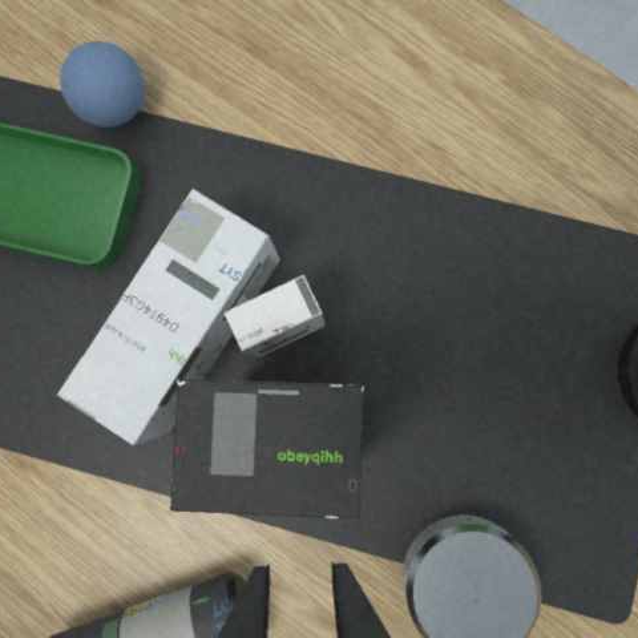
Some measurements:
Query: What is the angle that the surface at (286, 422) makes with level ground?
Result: 0°
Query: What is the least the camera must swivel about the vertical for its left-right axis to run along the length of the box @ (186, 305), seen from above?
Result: 58°
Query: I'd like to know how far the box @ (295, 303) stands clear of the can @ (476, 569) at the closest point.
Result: 15 centimeters
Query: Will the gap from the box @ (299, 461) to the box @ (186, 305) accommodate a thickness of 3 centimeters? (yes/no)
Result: No
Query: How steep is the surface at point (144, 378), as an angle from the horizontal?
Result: 0°
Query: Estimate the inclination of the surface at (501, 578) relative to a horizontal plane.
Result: 0°
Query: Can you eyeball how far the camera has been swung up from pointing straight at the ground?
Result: 6°
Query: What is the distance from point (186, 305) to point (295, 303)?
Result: 7 centimeters
